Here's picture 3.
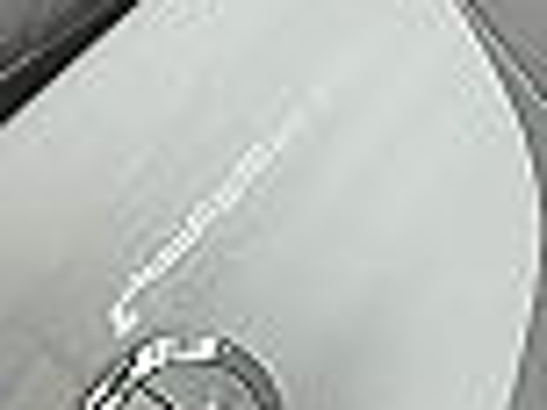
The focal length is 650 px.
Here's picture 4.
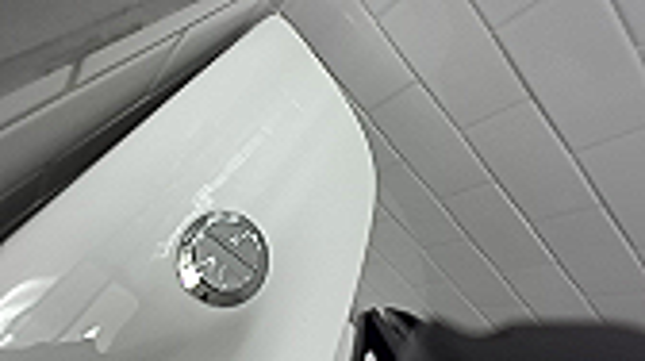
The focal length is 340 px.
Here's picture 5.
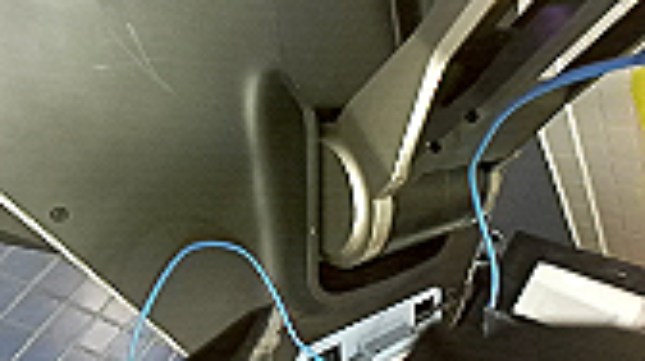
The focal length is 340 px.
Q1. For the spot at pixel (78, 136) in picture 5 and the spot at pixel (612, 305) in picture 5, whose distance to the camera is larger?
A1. spot at pixel (612, 305) in picture 5

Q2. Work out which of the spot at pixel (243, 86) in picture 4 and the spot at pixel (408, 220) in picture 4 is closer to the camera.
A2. spot at pixel (243, 86) in picture 4

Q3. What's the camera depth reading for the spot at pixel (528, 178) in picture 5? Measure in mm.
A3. 1309

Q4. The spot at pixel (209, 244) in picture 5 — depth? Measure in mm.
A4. 278

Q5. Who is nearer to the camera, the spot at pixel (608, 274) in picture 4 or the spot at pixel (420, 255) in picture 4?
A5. spot at pixel (608, 274) in picture 4

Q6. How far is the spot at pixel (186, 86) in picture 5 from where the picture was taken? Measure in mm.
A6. 262

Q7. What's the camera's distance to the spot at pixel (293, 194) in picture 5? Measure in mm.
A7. 291

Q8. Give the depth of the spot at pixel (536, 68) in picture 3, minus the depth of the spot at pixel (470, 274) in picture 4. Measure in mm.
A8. -178

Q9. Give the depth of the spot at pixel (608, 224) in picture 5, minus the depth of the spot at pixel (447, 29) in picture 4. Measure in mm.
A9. 1086

